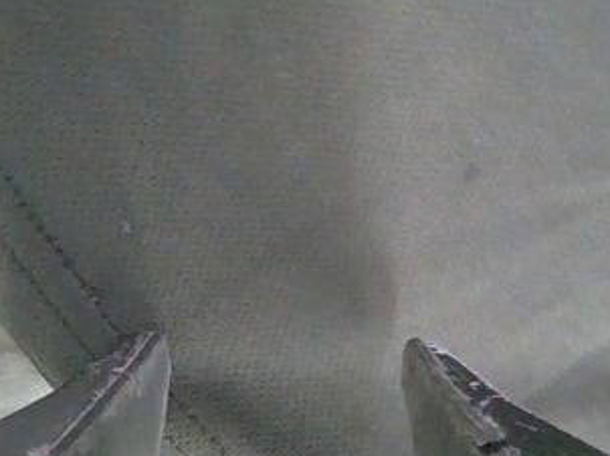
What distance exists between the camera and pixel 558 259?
17.0 cm

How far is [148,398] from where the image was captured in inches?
5.45

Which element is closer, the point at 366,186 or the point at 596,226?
the point at 366,186

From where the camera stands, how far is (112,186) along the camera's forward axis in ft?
0.44

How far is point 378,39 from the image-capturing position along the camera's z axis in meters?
0.14

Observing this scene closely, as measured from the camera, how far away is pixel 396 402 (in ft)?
0.56

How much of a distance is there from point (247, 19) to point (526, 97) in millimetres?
57

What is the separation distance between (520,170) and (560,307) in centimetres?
3.6

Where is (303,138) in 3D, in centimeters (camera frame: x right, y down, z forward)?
(0.0, -1.6, 14.2)

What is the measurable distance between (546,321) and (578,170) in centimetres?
3.5

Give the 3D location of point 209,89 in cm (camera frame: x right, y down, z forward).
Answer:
(-1.6, -2.3, 13.5)

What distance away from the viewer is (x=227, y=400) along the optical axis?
156mm

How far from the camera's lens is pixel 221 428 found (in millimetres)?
158

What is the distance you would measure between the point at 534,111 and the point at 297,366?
6.8 centimetres

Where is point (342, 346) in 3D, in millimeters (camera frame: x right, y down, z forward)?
(8, 24, 159)

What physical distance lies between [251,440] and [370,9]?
0.09m

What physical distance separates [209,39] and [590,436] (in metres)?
0.13

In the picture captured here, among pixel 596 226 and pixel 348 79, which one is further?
pixel 596 226

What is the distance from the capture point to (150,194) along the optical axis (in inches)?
5.42

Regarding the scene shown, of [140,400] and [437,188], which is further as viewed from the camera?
[437,188]

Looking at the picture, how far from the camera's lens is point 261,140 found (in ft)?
0.46
